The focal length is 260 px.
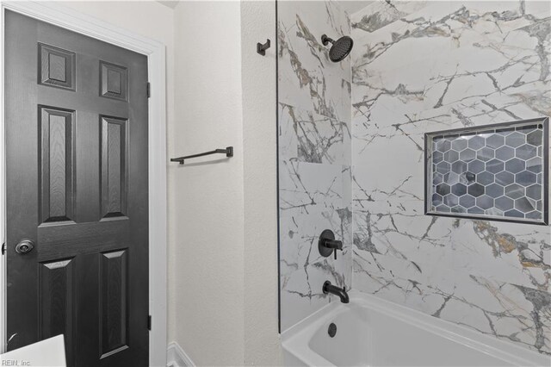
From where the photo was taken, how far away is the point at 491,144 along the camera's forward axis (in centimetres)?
135

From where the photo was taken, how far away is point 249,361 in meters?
1.20

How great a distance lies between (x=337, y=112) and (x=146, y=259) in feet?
5.05

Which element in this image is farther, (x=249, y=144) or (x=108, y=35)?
(x=108, y=35)

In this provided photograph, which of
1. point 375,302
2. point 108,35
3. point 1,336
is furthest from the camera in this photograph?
point 375,302

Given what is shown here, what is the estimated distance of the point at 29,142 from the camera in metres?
1.26

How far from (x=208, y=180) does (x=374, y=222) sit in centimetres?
113

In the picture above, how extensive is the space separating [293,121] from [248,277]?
831 mm

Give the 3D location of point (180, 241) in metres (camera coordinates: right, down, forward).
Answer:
(-0.61, 0.37, 1.71)

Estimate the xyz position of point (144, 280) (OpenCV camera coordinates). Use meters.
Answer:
(-0.81, 0.59, 1.62)

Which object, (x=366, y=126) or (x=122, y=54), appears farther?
(x=366, y=126)

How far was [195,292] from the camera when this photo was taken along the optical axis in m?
1.56

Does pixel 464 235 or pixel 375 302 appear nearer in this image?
pixel 464 235

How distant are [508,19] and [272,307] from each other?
182 cm

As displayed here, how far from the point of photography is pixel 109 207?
1494 millimetres

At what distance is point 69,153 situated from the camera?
136 cm

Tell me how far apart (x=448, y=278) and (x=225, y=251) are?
1.23 meters

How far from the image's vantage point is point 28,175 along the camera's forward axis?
4.12 feet

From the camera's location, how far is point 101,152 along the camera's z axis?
1453 millimetres

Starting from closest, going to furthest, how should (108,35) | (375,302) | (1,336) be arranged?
(1,336)
(108,35)
(375,302)

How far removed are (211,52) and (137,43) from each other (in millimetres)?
542

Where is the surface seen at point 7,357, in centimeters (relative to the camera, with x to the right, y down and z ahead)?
(-96, 63, 95)

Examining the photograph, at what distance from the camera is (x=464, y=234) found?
1.42 meters
